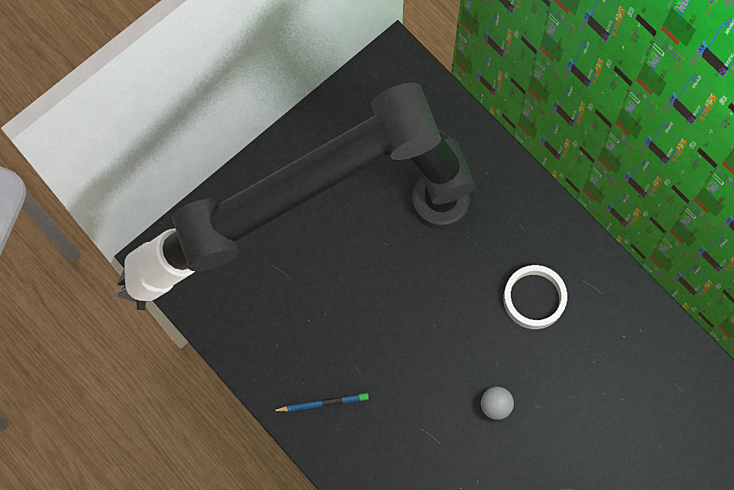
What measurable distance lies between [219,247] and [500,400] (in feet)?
1.639

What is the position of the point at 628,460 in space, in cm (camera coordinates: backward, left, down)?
(-186.1, -38.1, 31.4)

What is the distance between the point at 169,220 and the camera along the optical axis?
1.967 metres

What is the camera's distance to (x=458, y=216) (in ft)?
6.323

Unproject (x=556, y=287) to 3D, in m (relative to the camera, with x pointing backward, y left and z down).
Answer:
(-1.925, -0.287, 0.064)

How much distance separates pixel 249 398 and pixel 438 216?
0.393 m

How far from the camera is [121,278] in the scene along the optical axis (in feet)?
5.943

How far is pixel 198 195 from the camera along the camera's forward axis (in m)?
1.977

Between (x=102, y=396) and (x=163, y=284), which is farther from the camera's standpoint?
(x=102, y=396)

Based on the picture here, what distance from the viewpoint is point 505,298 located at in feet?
6.244

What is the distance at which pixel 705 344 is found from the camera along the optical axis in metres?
1.905

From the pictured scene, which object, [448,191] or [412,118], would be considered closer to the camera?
[412,118]

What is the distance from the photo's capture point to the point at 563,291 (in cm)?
190.5

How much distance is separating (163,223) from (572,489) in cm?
73.3

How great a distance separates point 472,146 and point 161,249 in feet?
1.850

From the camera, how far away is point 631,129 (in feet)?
6.786

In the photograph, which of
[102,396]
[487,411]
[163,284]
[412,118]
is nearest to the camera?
[412,118]

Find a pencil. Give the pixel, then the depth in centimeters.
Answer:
(324, 403), 187.9 centimeters
